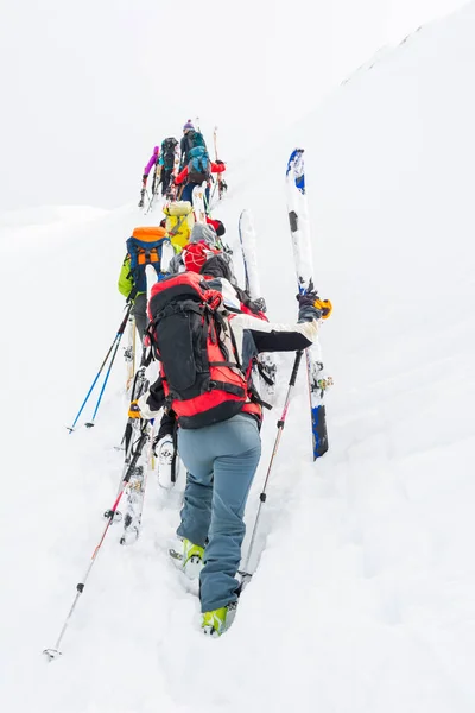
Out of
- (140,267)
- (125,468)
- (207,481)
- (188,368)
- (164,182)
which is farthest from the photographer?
(164,182)

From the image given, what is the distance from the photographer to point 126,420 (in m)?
5.72

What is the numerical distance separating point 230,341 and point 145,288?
2.89m

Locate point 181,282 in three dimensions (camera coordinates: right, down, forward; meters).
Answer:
(-0.33, -0.43, 2.76)

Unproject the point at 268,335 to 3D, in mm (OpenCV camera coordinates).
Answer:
(199, -132, 2998)

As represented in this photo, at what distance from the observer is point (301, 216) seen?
168 inches

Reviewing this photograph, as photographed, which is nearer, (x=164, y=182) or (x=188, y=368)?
(x=188, y=368)

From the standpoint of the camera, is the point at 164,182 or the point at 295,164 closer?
the point at 295,164

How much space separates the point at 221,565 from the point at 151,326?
4.78 feet

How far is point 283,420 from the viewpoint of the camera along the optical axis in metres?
3.65

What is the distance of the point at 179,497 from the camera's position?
4.11 m

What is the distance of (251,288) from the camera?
218 inches

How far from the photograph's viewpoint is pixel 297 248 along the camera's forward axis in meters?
4.18

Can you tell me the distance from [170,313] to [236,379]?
0.55m

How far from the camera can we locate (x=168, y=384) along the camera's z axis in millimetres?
2846

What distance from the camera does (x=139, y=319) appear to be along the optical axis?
567 centimetres

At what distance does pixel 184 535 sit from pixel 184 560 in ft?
0.53

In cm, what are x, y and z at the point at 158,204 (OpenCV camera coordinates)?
(-267, -512, 1600)

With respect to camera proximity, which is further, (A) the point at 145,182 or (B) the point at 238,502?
(A) the point at 145,182

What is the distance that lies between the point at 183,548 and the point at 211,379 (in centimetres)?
141

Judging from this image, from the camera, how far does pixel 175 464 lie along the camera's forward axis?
4.24m

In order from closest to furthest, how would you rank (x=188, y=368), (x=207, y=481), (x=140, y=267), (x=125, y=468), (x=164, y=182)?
1. (x=188, y=368)
2. (x=207, y=481)
3. (x=125, y=468)
4. (x=140, y=267)
5. (x=164, y=182)

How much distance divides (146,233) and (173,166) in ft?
32.6
